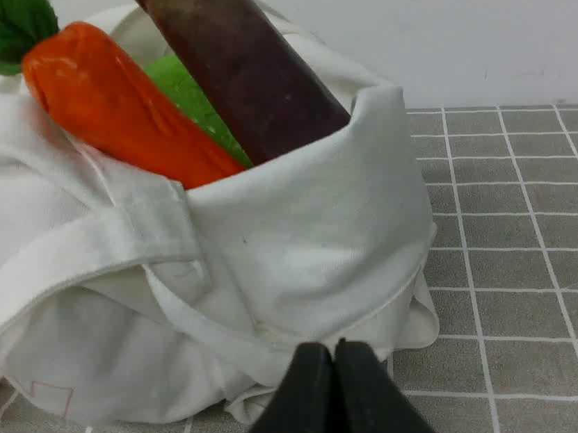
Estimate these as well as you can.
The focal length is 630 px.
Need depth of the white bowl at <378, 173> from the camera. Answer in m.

not in this picture

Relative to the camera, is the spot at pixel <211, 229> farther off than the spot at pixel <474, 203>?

no

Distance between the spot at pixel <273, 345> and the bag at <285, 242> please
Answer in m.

0.045

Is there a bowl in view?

no

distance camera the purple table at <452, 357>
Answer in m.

can't see any purple table

